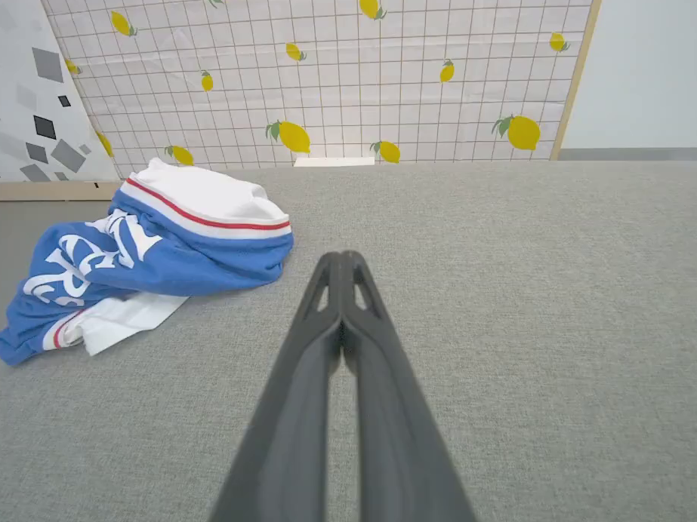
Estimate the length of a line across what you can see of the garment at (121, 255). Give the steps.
Physical span ≈ 21.2 cm
Edges: (13, 299), (266, 198)
Span in the image = √((266 - 13)² + (299 - 198)²) = 272 px
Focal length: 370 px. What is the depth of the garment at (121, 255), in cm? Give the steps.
Distance = focal length · physical span / span in the image = 370 · 21.2 / 272 = 28.8 cm
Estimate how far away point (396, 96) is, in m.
0.89
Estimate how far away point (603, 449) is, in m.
0.19
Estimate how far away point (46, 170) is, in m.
1.15
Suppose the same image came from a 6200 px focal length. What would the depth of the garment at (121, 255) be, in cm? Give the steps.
Distance = focal length · physical span / span in the image = 6200 · 21.2 / 272 = 483.2 cm
